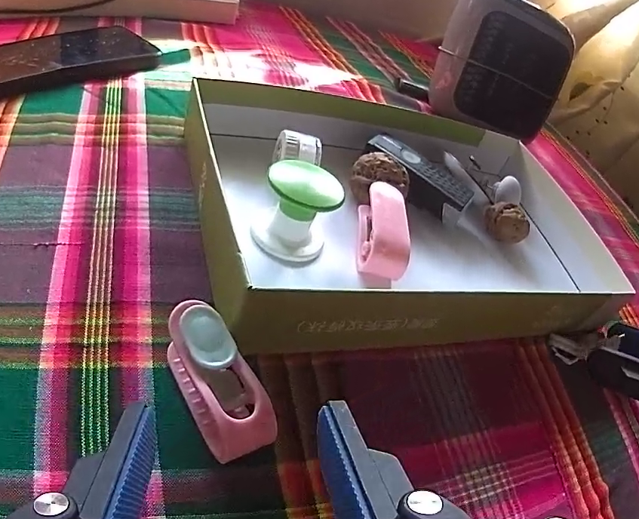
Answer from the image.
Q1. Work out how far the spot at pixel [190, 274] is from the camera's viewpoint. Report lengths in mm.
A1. Estimated at 178 millimeters.

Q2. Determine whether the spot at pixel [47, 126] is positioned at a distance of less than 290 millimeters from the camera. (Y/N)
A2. Y.

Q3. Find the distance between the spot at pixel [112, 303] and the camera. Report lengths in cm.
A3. Its depth is about 16 centimeters.

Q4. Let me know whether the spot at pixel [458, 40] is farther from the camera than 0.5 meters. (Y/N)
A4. N.

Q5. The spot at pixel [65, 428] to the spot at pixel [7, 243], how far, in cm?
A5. It comes to 9 centimeters.

